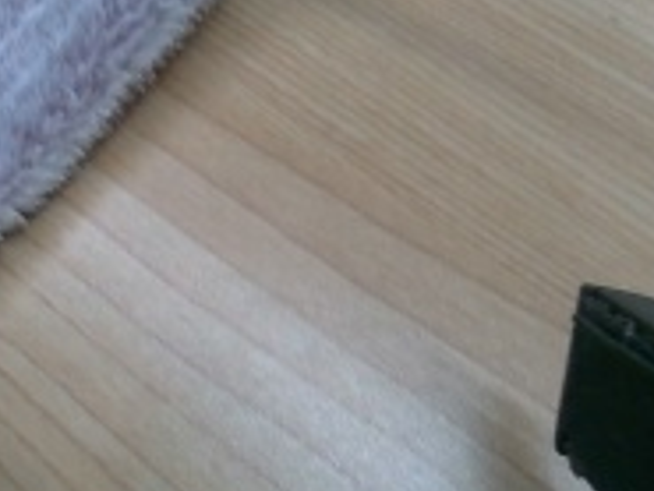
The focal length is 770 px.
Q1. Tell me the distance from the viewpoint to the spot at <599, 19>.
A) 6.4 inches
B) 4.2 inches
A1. A)

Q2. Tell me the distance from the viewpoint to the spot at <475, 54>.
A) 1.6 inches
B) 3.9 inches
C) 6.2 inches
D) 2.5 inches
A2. C)

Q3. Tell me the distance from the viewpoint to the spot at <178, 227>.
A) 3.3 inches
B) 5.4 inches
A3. B)

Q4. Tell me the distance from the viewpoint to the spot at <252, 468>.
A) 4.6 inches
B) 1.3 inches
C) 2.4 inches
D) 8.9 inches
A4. A)

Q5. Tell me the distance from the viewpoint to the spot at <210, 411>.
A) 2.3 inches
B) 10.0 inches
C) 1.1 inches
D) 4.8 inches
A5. D)

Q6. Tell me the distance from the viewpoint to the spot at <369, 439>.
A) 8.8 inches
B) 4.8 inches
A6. B)

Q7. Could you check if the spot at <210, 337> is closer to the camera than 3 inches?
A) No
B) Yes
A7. A)

